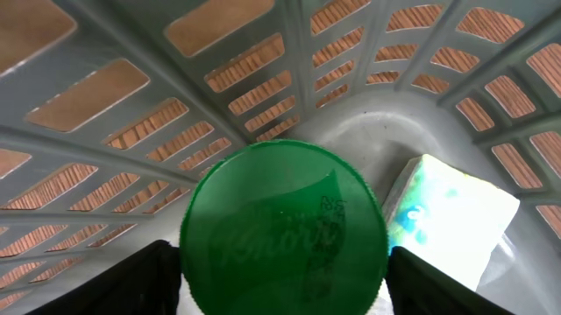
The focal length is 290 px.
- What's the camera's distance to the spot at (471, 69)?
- 0.126 metres
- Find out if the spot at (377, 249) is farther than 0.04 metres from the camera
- yes
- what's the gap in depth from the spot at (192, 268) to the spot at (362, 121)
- 0.086 metres
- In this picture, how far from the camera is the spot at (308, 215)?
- 0.087 metres
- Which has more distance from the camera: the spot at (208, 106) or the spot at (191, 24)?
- the spot at (208, 106)
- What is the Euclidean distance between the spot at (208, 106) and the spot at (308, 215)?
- 0.047 metres
